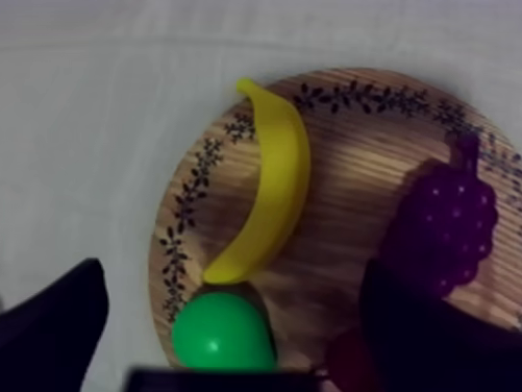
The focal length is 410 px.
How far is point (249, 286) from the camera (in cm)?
29.9
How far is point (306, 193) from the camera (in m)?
0.266
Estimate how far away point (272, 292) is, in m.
0.294
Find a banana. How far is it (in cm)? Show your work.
Position in the image: (258, 241)
Edge pixels: (247, 278), (279, 96)
Size in the image = sqrt((279 - 247)**2 + (278 - 96)**2) = 185 px
Physical size ~ 12.5 cm
Depth = focal length * physical size / size in the image = 410 * 12.5 / 185 = 27.7 cm
